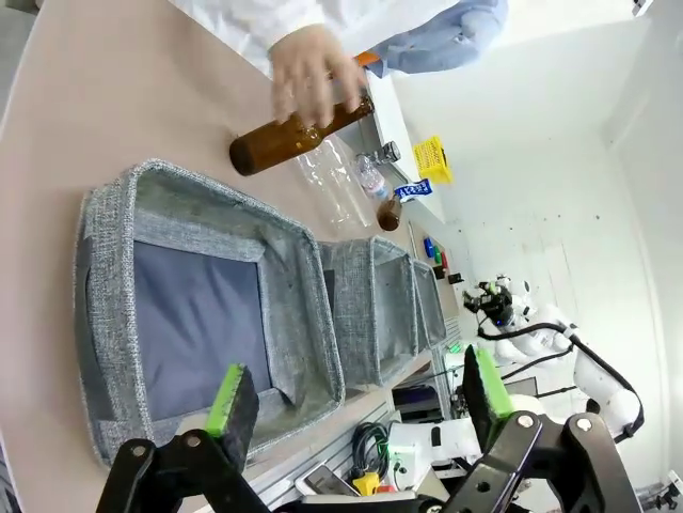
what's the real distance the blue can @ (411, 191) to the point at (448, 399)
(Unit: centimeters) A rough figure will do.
131 cm

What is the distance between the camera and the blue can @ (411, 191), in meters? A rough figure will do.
1.26 m

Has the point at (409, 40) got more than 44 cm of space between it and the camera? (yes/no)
yes

